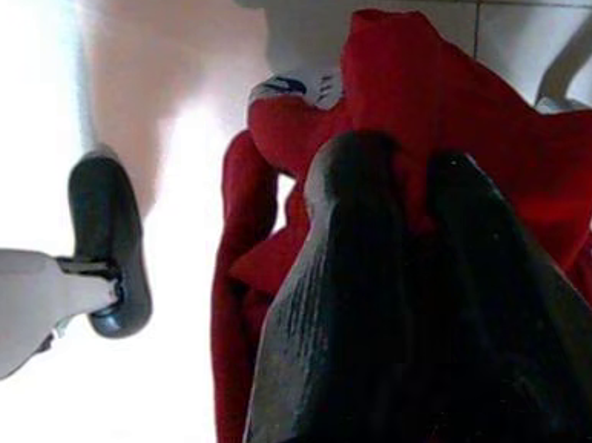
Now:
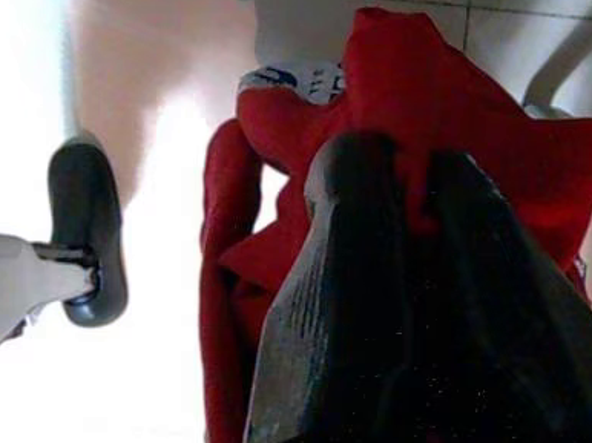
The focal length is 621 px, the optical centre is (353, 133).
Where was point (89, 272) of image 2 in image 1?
[113, 283]
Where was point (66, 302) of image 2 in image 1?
[92, 315]
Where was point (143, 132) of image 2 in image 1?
[159, 143]
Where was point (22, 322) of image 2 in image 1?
[49, 336]
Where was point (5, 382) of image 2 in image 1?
[35, 396]
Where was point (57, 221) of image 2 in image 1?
[79, 235]
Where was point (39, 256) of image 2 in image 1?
[63, 270]
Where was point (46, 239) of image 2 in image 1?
[69, 253]
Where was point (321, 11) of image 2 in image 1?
[330, 14]
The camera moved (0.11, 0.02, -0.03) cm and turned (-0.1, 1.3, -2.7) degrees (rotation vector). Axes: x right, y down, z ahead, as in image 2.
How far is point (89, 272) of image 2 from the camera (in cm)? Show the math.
In image 1: (113, 283)
Lens distortion: small
Without the rotation = (113, 283) rotated by (0.1, -1.3, 2.7) degrees = (90, 271)
Disparity in x = 90 - 89 = 1 px, too small to triangulate
Depth by eye ≈ 60.4 cm
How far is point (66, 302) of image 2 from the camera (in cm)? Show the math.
In image 1: (92, 315)
Lens distortion: small
Without the rotation = (92, 315) rotated by (0.1, -1.3, 2.7) degrees = (67, 303)
Disparity in x = 67 - 66 = 1 px, too small to triangulate
Depth by eye ≈ 61.8 cm
